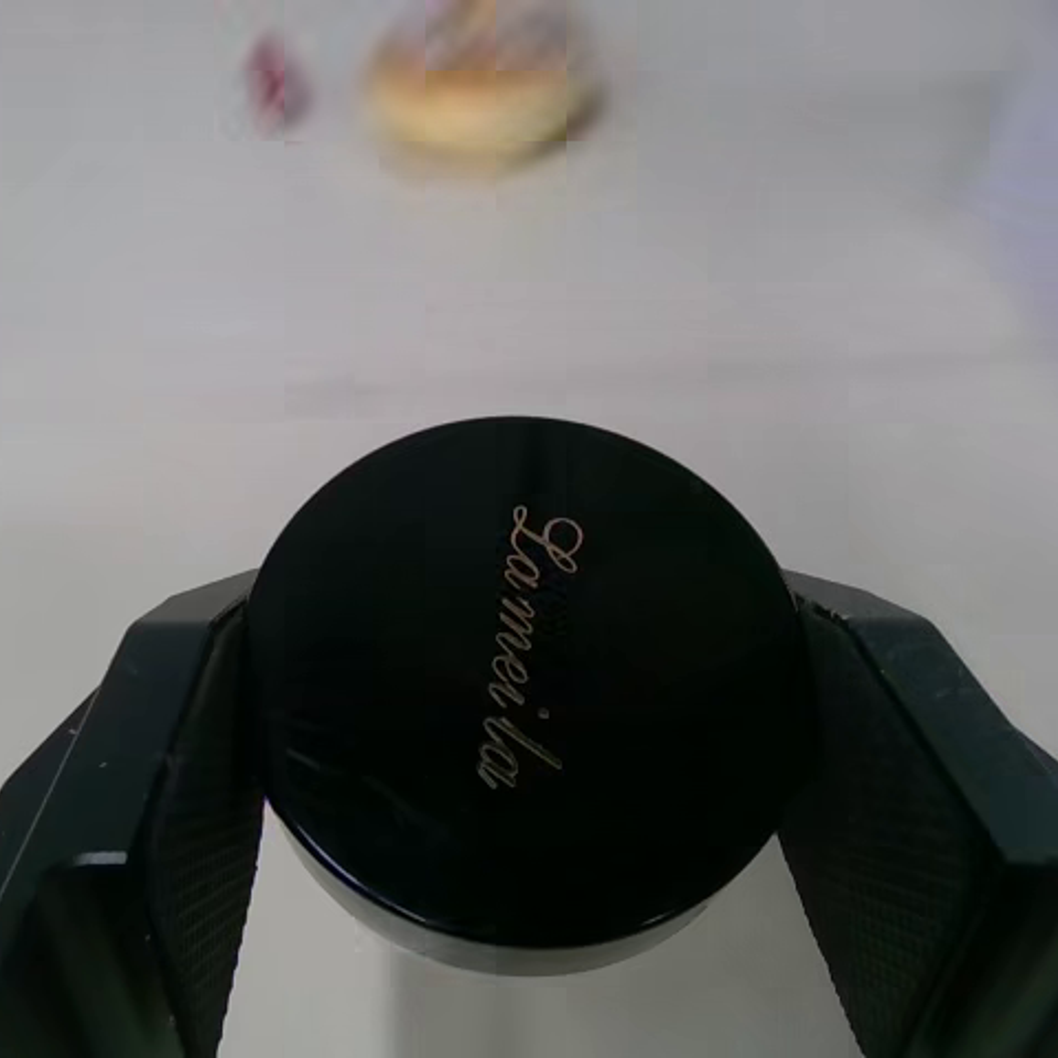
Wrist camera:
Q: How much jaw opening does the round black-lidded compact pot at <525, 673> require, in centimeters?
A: Around 4.8 centimeters.
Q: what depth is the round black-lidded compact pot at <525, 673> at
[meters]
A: Around 0.074 meters.
